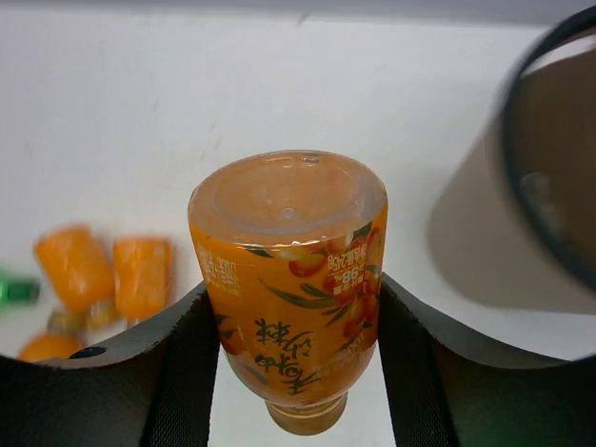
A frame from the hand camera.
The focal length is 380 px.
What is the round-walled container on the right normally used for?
It is normally used for holding things.
What is the Euclidean distance between the spot @ (x=292, y=280) and pixel (x=250, y=185)?
3.5 centimeters
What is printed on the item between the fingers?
Red fruit, green leaves and dark writing
For pixel (x=93, y=210) and pixel (x=257, y=162), which is farther from the camera?
Pixel (x=93, y=210)
What's the depth to pixel (x=437, y=142)?
46.7 centimeters
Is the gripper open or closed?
The gripper is partly open, with its fingers around an object.
Please determine whether the spot @ (x=292, y=280) is closer to the camera than pixel (x=14, y=143).
Yes
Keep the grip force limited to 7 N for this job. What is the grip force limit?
7 N
